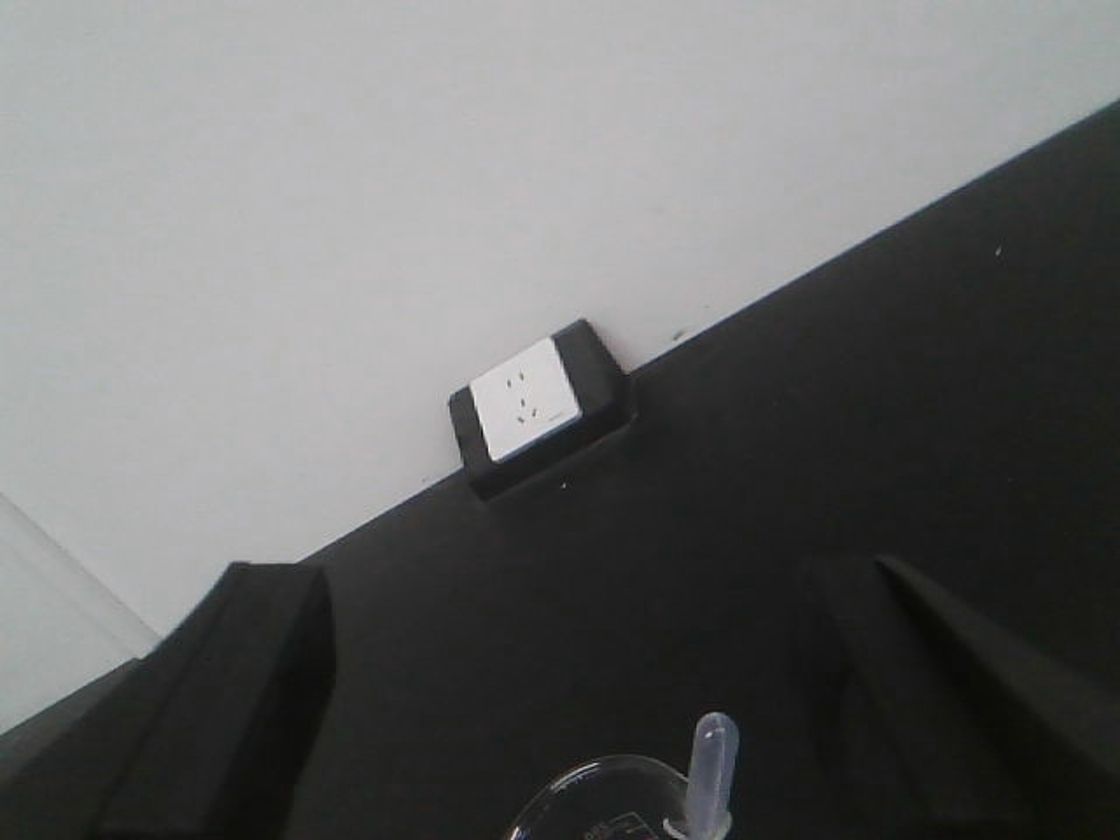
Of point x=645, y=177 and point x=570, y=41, point x=570, y=41 is higher.
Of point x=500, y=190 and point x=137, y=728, point x=500, y=190 is lower.
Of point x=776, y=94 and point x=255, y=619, point x=776, y=94 is lower.
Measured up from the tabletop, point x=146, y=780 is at 26 cm.
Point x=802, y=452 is 0 cm above the tabletop.
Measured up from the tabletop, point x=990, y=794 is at 22 cm.
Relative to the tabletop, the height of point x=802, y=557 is 0 cm.
